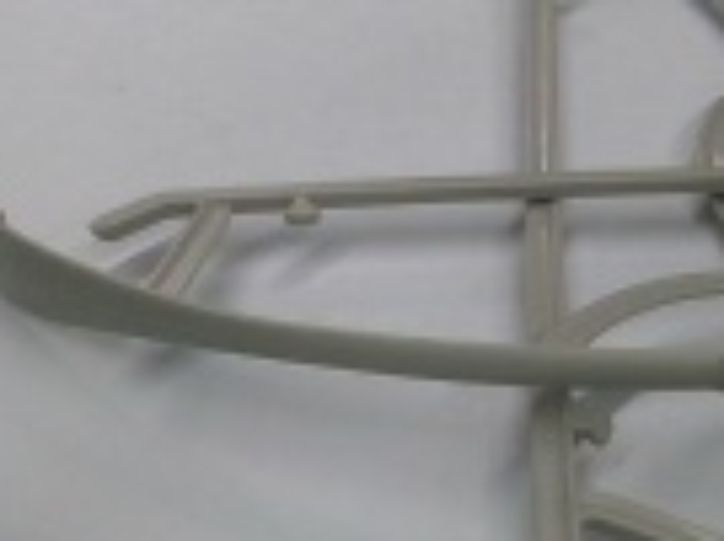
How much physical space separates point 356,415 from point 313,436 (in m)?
0.013

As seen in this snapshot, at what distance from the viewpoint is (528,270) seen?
332mm

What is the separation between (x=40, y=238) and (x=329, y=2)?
164 millimetres

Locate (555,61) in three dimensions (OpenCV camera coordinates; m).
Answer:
(0.067, -0.073, 0.408)

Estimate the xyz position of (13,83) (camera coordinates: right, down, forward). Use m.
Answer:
(-0.124, -0.066, 0.414)

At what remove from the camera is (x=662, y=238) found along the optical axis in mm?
355

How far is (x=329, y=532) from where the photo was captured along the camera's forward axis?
27.3cm

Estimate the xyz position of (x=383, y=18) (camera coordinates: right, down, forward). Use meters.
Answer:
(0.008, -0.096, 0.448)

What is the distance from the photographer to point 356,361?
28.3 centimetres

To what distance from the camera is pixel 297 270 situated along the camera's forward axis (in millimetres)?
342

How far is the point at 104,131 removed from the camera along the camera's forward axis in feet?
1.288

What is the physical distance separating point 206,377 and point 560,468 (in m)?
0.097

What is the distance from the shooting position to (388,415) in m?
0.301

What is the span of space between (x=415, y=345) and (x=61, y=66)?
0.685ft

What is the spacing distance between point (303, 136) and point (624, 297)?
0.123 meters

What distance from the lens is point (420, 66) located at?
42.4 cm

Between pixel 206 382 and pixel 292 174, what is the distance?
0.093 metres

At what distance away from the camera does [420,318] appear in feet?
1.075
